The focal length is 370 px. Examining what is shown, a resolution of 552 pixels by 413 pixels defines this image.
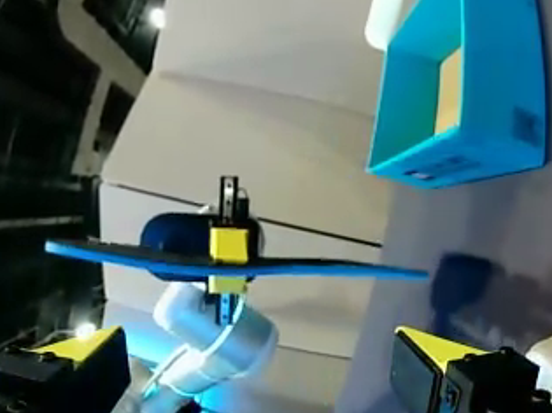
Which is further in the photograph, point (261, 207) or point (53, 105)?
point (53, 105)

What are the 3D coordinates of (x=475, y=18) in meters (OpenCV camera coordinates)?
(0.255, -0.235, 0.372)

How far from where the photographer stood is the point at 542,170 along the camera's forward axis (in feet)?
1.24

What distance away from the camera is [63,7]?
3.54 meters

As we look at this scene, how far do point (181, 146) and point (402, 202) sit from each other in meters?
1.22

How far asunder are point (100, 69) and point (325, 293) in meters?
4.84

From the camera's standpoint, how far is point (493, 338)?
1.321 feet

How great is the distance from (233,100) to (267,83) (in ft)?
0.69

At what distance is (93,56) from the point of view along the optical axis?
179.01 inches

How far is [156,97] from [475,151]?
178.8 cm

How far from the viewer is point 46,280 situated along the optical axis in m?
4.41

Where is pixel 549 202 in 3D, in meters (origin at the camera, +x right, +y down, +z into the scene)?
(0.328, -0.004, 0.354)

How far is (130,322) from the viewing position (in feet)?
6.55

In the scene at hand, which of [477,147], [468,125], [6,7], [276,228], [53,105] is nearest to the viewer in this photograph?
[468,125]

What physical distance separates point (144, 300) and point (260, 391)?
2.815 feet

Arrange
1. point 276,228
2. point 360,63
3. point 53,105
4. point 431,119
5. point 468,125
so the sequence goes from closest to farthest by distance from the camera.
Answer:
point 468,125 < point 431,119 < point 276,228 < point 360,63 < point 53,105

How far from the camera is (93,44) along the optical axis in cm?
442.7

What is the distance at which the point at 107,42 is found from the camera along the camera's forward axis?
4735 millimetres

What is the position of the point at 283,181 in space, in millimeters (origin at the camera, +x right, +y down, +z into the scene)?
(34, -121, 1764)

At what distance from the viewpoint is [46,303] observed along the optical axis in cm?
441.5

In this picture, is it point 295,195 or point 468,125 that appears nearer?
point 468,125

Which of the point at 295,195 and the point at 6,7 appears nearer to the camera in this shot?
the point at 295,195

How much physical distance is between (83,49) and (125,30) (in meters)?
0.90
